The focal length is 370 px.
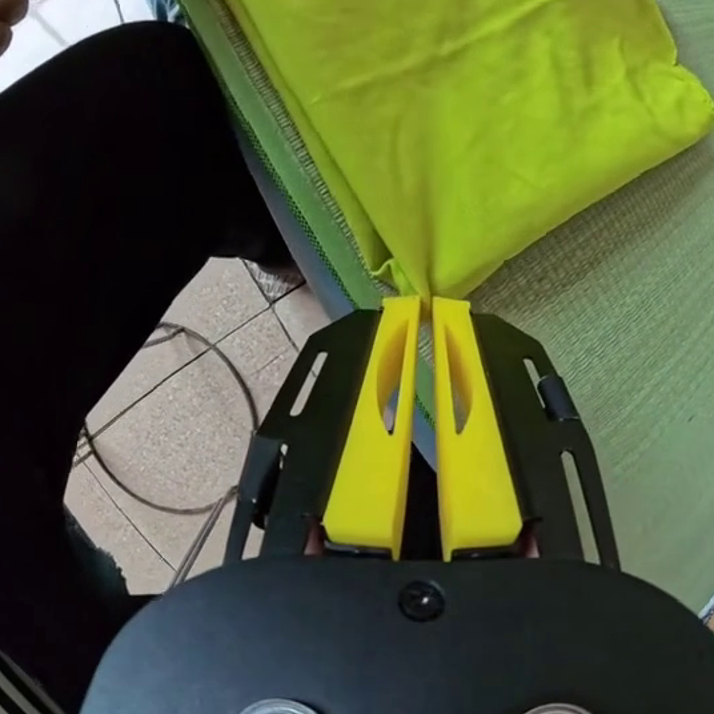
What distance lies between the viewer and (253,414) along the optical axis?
93.8 centimetres

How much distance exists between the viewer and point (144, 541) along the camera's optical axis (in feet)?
3.339

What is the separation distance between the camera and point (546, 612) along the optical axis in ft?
0.141

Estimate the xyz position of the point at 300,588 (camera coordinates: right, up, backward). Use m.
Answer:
(-0.010, -0.035, -0.051)

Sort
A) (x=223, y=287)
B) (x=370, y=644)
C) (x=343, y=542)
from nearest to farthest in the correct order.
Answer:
(x=370, y=644)
(x=343, y=542)
(x=223, y=287)

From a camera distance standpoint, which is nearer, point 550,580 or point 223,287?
point 550,580

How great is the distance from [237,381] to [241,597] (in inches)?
36.14

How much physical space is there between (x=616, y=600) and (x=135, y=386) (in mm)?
1092

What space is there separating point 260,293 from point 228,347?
0.507ft

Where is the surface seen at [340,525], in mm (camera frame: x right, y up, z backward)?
(-4, -31, -65)

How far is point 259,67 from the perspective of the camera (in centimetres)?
22.2

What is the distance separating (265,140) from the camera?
236 millimetres

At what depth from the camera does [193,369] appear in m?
0.921

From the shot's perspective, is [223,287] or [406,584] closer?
[406,584]

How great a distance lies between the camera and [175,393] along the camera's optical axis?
0.931m

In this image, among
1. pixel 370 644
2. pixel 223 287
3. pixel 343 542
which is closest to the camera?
pixel 370 644

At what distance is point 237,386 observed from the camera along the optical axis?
0.927 m

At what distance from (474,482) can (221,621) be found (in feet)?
0.166

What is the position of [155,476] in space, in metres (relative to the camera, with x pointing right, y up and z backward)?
(-0.576, -0.342, -0.972)

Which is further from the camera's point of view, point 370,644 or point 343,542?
point 343,542

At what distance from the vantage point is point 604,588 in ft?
0.142

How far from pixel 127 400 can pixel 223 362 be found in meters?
0.315
